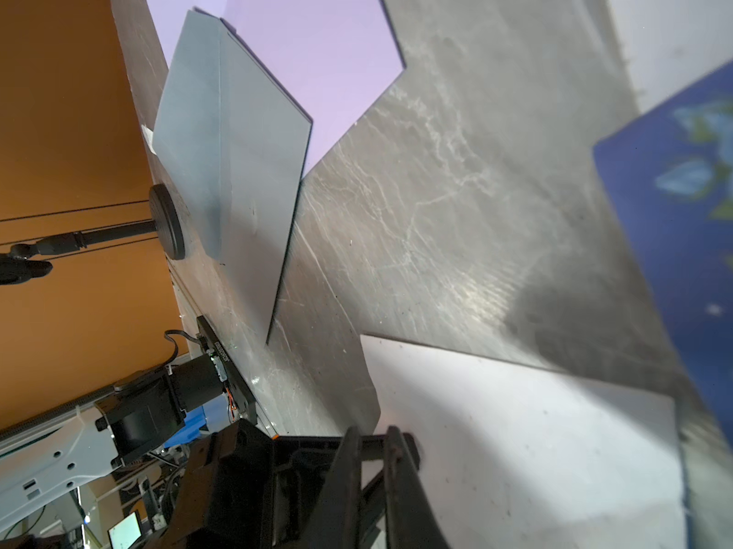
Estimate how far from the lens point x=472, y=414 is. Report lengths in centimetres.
12.9 centimetres
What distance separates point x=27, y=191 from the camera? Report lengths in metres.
0.479 metres
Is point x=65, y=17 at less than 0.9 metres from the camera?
yes
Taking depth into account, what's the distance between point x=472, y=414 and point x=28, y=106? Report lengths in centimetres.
66.8 centimetres
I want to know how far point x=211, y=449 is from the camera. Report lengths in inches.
6.2 inches
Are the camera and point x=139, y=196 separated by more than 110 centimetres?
no
